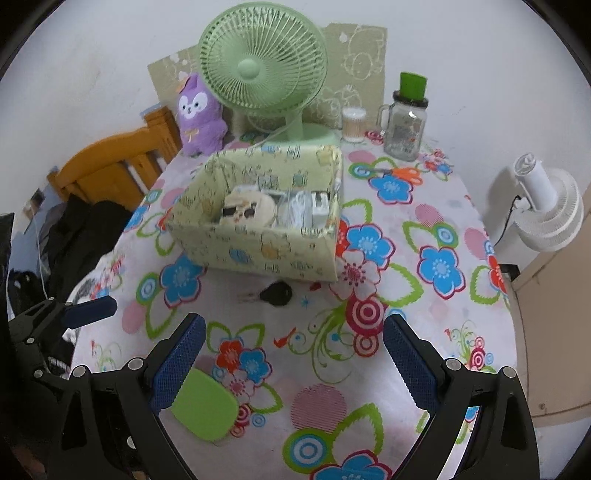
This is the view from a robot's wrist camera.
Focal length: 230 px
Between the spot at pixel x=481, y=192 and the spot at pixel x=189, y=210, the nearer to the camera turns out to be the spot at pixel x=189, y=210.
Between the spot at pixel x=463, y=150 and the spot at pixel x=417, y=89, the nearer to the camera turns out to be the spot at pixel x=417, y=89.
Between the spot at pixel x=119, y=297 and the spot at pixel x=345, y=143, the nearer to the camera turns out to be the spot at pixel x=119, y=297.
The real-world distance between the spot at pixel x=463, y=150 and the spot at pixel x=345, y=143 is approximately 37.6 centimetres.
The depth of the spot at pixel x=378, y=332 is 23.6 centimetres.
